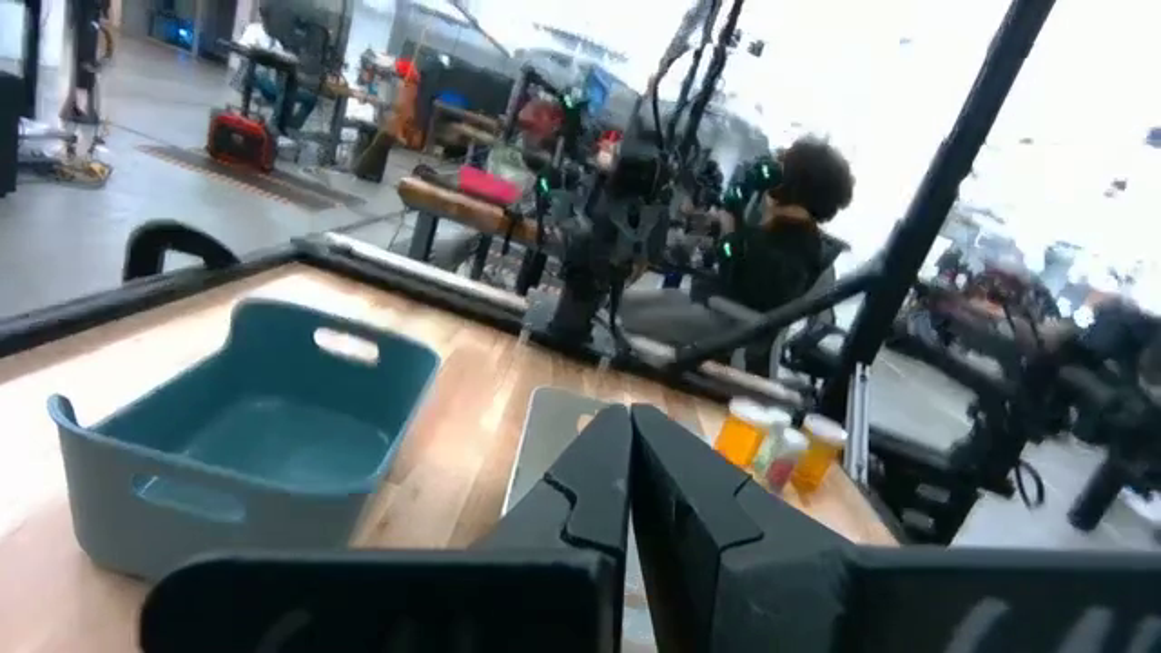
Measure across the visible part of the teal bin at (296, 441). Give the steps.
True size: about 20.6 cm
Opposite edges: (65, 462), (419, 403)
Size in the image = sqrt((419 - 65)^2 + (462 - 403)^2) = 359 px
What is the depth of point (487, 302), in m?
0.838
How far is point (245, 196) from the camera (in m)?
4.129
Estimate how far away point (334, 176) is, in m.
5.380
